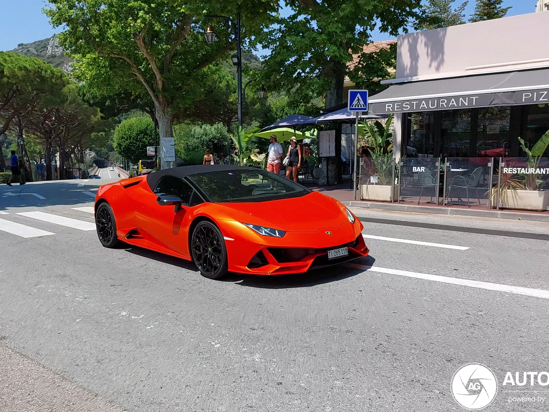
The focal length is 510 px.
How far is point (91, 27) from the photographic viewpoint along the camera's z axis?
25.2 m

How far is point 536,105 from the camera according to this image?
14439 mm

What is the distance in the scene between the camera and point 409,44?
16356 millimetres

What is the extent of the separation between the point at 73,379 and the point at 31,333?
1118 mm

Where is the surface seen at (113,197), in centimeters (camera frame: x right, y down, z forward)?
(-239, -12, 741)

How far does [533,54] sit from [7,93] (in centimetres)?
4143

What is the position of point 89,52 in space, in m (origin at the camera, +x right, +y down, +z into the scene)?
(-10.09, -8.35, 27.17)

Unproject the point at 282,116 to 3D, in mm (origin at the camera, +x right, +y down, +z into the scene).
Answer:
(963, -10546, 59721)

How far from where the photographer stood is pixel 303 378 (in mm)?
3197

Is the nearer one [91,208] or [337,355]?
[337,355]

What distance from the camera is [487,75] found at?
1441 centimetres

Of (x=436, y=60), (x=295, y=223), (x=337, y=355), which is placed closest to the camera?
(x=337, y=355)

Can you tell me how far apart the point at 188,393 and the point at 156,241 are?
12.1ft

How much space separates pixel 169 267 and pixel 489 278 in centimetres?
372

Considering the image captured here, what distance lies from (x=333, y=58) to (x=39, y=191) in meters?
12.4

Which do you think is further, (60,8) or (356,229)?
(60,8)

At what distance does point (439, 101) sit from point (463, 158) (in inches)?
79.1

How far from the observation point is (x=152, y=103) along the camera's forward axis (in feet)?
130

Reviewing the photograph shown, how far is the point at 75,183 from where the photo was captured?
25936mm

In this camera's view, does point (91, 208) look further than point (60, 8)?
No

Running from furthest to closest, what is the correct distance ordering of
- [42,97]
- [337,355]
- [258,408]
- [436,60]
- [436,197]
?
[42,97] → [436,60] → [436,197] → [337,355] → [258,408]

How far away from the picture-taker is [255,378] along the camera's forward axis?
3.23 meters

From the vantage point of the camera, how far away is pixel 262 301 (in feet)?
15.8
